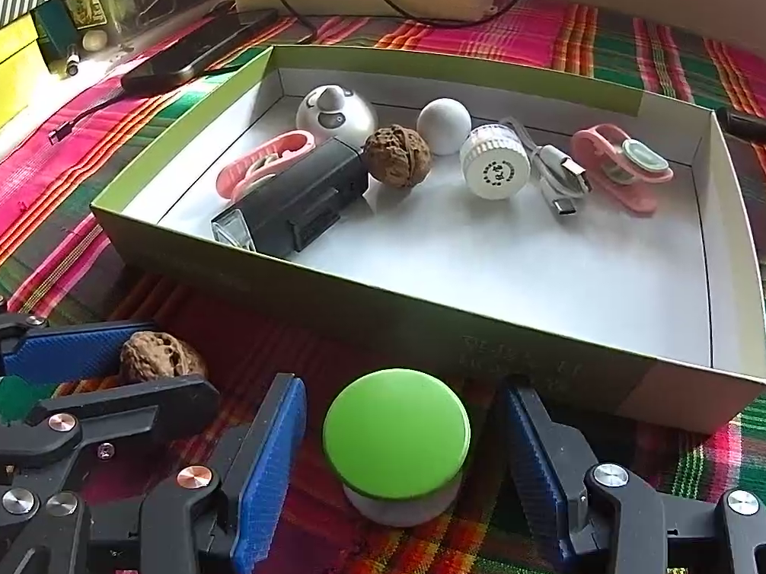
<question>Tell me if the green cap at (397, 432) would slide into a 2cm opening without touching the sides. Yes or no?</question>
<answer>no</answer>
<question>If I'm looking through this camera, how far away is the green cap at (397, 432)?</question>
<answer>~100mm</answer>
